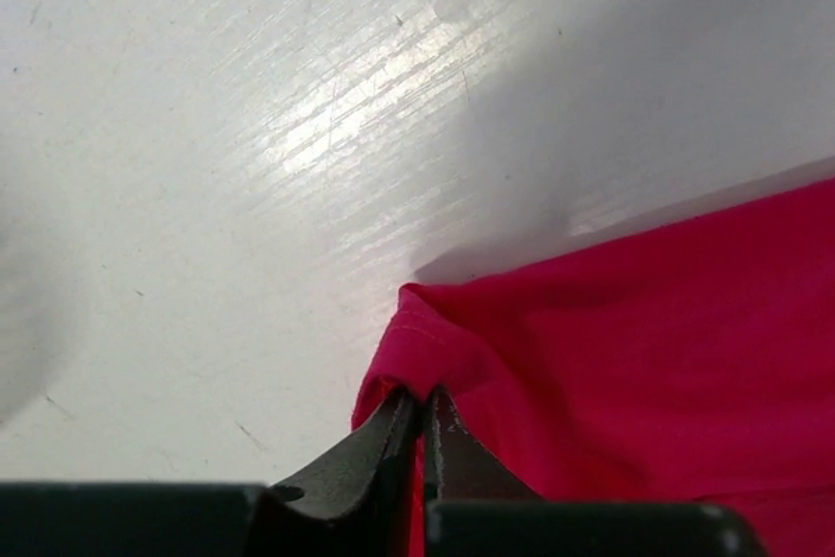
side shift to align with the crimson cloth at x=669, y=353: Right 2.9 inches
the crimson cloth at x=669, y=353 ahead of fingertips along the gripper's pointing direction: 0.7 inches
